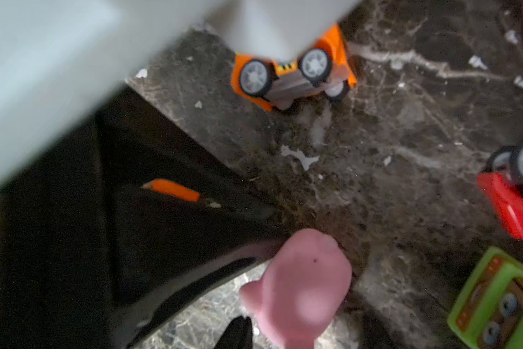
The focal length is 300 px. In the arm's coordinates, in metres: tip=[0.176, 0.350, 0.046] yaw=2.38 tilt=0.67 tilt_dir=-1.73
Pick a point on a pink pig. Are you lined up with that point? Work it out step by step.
Pink pig: pixel (294, 300)
Going straight down, the gripper lands at: (313, 315)
Error right in the picture ≈ -0.006 m
Error up in the picture ≈ 0.004 m
Picture right, in the arm's axes = (cos(yaw), sin(yaw)) = (cos(2.38), sin(2.38)) = (-0.724, 0.690)
Picture up, in the arm's axes = (-sin(yaw), cos(yaw)) = (-0.690, -0.724)
Move = error right × picture right + error up × picture up = -0.006 × (-0.724, 0.690) + 0.004 × (-0.690, -0.724) = (0.002, -0.007) m
Target = tip + move = (0.176, 0.350) + (0.002, -0.007) = (0.178, 0.343) m
Distance to move = √(0.002² + (-0.007)²) = 0.007 m
Lined up (within 0.02 m)? 0.007 < 0.02, so yes
